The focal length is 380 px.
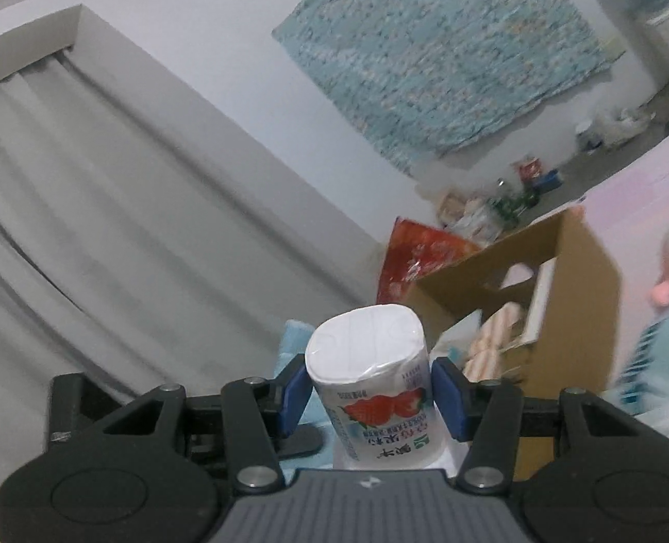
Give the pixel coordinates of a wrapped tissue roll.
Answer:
[496, 341]

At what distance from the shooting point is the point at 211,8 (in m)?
1.783

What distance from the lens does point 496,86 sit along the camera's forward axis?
1.594m

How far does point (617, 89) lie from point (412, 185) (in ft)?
4.080

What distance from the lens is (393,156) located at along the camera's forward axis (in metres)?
2.097

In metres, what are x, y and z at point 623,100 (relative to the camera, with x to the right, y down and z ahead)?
(1.318, -0.812, 1.297)

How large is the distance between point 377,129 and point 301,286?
3.179 feet

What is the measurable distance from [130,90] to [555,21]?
6.674 ft

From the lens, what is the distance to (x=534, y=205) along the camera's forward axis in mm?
1718

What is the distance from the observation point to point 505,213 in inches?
69.62

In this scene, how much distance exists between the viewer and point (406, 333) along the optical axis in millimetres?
125

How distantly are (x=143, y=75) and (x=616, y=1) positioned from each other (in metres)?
2.275

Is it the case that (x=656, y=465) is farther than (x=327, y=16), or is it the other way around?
(x=327, y=16)

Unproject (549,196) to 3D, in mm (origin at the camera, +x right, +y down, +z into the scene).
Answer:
(1023, -370, 1637)

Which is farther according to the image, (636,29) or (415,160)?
(415,160)

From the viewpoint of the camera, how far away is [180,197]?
162.7cm

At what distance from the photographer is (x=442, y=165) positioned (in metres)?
2.002

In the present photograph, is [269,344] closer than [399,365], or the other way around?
[399,365]
